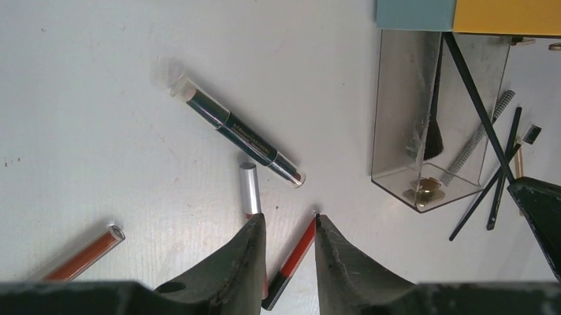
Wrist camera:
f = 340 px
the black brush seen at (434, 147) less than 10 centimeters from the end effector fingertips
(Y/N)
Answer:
N
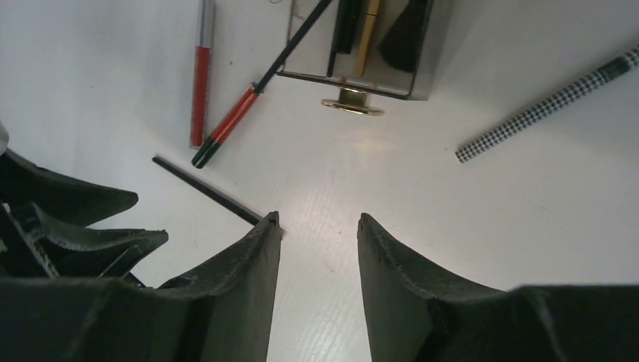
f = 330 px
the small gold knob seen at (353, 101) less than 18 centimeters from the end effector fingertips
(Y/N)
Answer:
Y
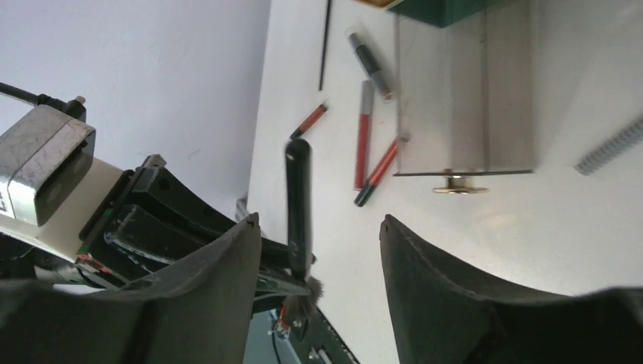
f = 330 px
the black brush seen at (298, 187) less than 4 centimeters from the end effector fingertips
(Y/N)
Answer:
Y
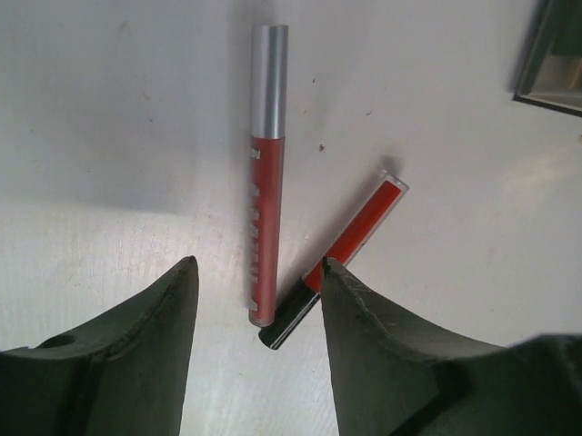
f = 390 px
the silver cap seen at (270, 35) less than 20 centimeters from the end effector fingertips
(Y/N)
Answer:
Y
